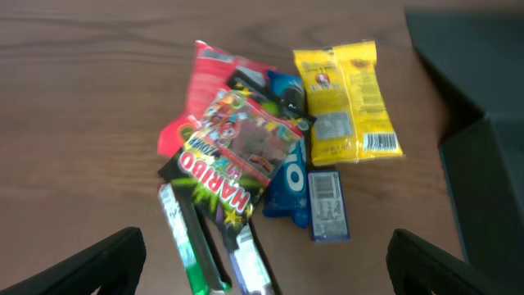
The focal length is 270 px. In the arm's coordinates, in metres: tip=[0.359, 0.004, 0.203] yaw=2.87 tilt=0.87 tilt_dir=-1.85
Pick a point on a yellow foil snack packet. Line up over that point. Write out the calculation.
Yellow foil snack packet: at (354, 136)
Spot straight below the gripper: (258, 255)
Error right in the image ≈ 0.111 m
Error up in the image ≈ 0.133 m
Image right, in the arm's axes = (cos(yaw), sin(yaw)) = (cos(2.87), sin(2.87)) = (-0.963, 0.268)
Image up, in the arm's axes = (-sin(yaw), cos(yaw)) = (-0.268, -0.963)
Move = error right × image right + error up × image up = 0.111 × (-0.963, 0.268) + 0.133 × (-0.268, -0.963) = (-0.143, -0.098) m
Goal = tip + move = (0.359, 0.004) + (-0.143, -0.098) = (0.216, -0.094) m
Distance to move = √((-0.143)² + (-0.098)²) = 0.173 m
Lined up to begin with (within 0.02 m)? 0.173 ≥ 0.02, so no
